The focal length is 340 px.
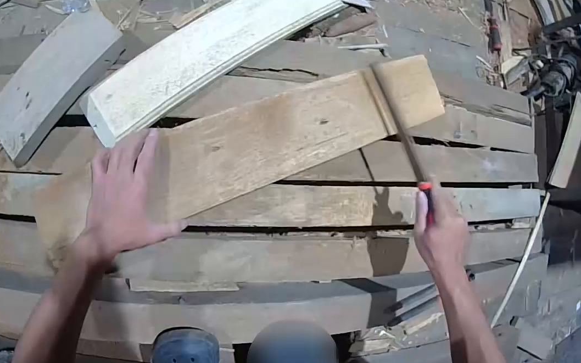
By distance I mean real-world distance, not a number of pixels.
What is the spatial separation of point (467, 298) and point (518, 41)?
3.057ft

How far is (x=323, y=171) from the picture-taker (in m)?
0.561

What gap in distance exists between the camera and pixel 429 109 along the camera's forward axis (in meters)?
0.536

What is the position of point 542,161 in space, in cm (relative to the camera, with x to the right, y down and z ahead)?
(78.6, -6.0, 84.2)

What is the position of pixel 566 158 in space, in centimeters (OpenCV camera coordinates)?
(79.1, -6.4, 73.2)

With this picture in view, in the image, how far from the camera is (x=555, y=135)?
813 millimetres

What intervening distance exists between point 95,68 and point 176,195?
8.96 inches

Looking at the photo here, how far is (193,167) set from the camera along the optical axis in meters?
0.431

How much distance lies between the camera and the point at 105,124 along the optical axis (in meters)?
0.436

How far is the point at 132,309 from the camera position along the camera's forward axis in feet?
1.535

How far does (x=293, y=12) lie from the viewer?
0.523 meters

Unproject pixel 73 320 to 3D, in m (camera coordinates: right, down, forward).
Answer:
(-0.231, 0.146, 0.280)

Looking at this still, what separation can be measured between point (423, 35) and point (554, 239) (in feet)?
2.700

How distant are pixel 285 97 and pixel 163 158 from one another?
0.614 feet

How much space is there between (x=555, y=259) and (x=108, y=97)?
1343mm

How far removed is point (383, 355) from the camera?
0.691 metres

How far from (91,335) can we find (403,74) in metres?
0.684

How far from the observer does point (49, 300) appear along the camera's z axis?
0.893 feet
